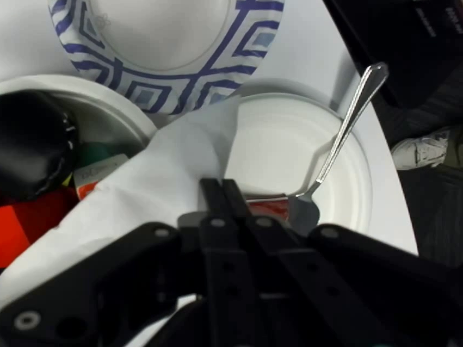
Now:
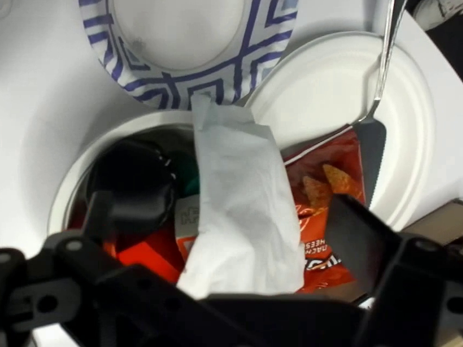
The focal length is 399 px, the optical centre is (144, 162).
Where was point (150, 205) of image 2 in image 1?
[29, 164]
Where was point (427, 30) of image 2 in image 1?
[399, 169]
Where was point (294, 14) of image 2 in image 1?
[262, 53]
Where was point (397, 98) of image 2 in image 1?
[339, 188]
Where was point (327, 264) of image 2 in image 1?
hidden
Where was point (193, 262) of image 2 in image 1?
[45, 239]
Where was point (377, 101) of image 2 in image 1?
[318, 183]
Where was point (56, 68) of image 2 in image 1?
[6, 4]
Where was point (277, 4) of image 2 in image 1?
[250, 38]
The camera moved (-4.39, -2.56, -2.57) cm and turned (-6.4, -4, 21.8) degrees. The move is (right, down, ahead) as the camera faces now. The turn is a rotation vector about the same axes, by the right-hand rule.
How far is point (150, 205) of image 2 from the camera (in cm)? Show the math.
In image 1: (29, 164)
Lens distortion: small
Without the rotation = (29, 164) rotated by (6.4, 4, -21.8) degrees = (58, 157)
Parallax in x = 58 - 150 = -92 px
Pixels from centre = 58 - 144 = -86 px
Depth = (focal length · move right - pixels from centre · move ahead) / parallax = (399 · (-4.39) - (-86) · (-2.57)) / (-92) = (-1751.61 - 221.02) / (-92) = -1972.63 / (-92) = 21.4 cm
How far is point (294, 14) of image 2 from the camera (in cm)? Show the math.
In image 1: (262, 53)
Lens distortion: small
Without the rotation = (262, 53) rotated by (6.4, 4, -21.8) degrees = (237, -43)
Parallax in x = 237 - 294 = -57 px
Pixels from centre = 237 - 144 = 93 px
Depth = (focal length · move right - pixels from centre · move ahead) / parallax = (399 · (-4.39) - 93 · (-2.57)) / (-57) = (-1751.61 - (-239.01)) / (-57) = -1512.6 / (-57) = 26.5 cm
